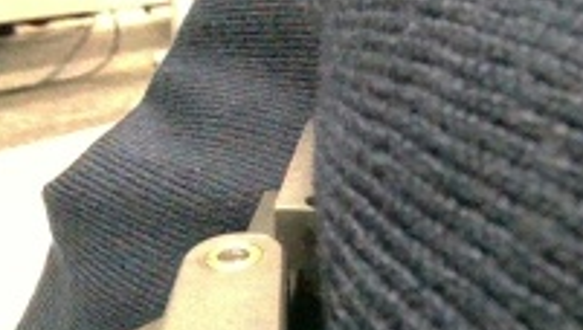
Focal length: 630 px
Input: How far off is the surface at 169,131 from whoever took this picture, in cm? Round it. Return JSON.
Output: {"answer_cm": 14}
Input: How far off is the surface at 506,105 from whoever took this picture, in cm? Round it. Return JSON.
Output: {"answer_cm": 6}
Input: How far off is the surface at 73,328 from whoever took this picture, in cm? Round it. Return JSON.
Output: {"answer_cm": 13}
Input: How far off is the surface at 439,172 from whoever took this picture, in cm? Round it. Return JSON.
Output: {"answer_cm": 6}
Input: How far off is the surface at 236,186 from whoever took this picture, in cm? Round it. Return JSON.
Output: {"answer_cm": 12}
